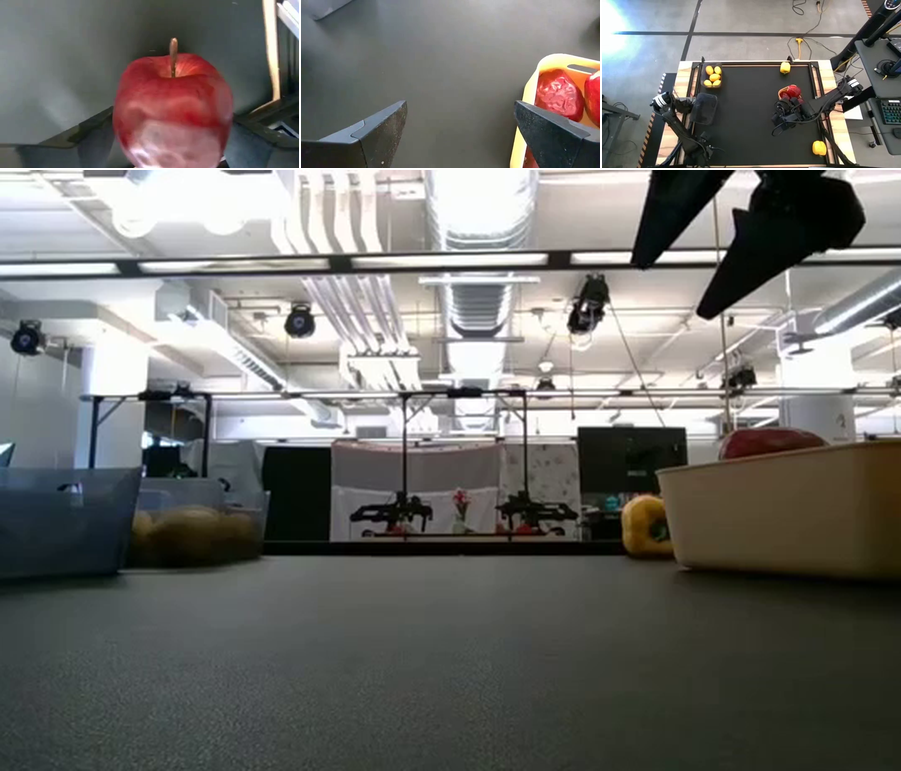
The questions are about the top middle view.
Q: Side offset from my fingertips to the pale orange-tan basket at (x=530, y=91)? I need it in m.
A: From here, 0.108 meters to the right.
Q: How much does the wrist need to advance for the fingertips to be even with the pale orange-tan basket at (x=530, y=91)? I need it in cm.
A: 11.1 centimeters along the approach axis.
